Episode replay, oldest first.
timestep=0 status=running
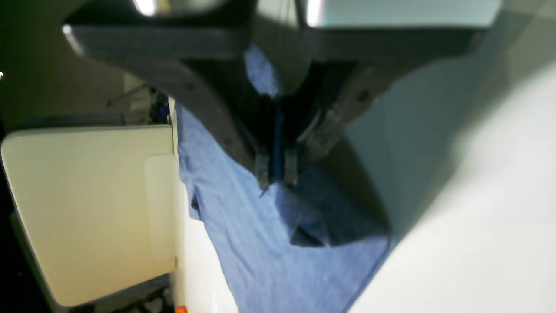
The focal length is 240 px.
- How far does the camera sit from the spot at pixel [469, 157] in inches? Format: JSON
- {"result_in": 3.3}
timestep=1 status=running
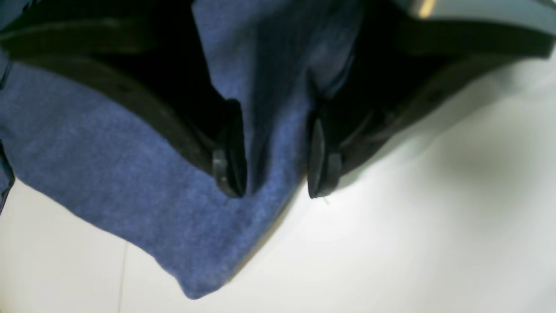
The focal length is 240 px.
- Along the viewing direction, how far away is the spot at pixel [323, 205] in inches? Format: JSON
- {"result_in": 4.9}
